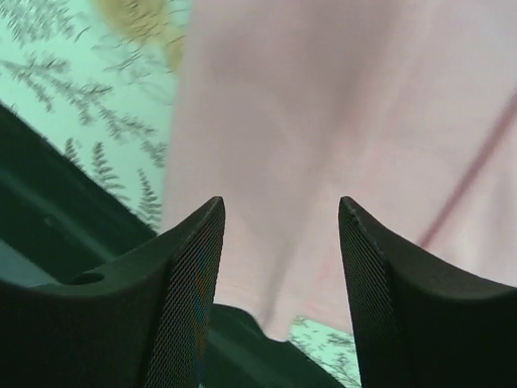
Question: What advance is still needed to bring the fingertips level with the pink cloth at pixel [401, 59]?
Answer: Close to 6.6 centimetres.

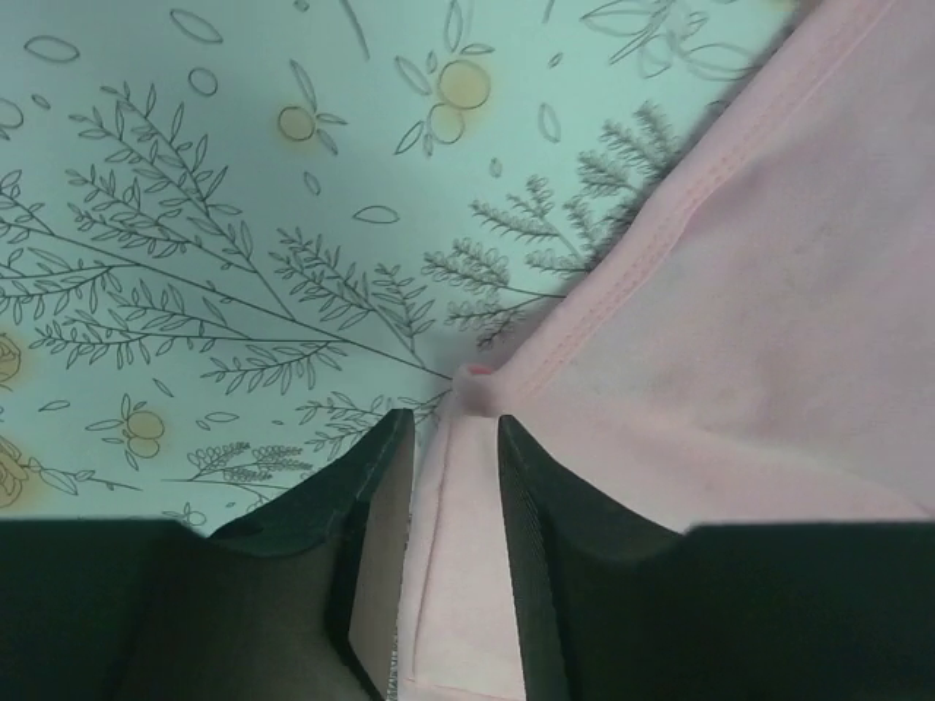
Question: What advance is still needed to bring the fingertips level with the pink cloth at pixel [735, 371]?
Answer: Close to 3.2 centimetres.

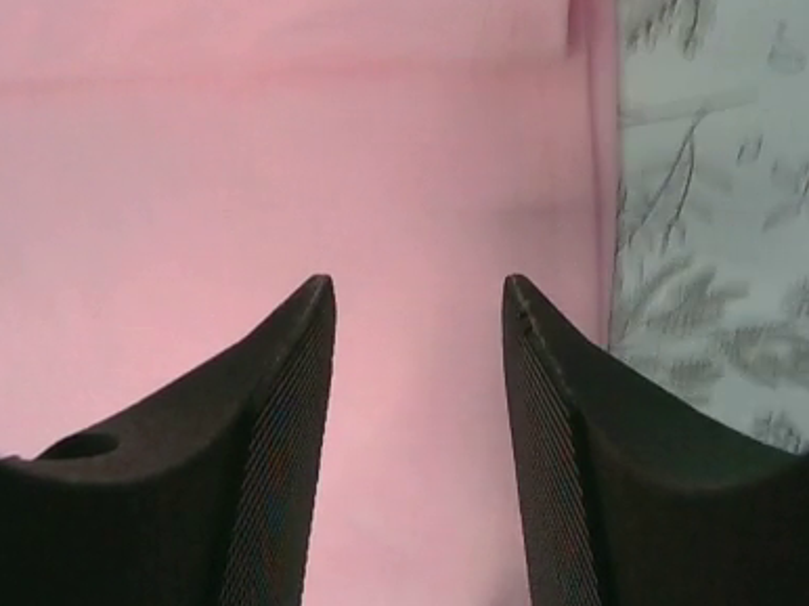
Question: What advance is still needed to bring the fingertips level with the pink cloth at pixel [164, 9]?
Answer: Close to 11.2 centimetres.

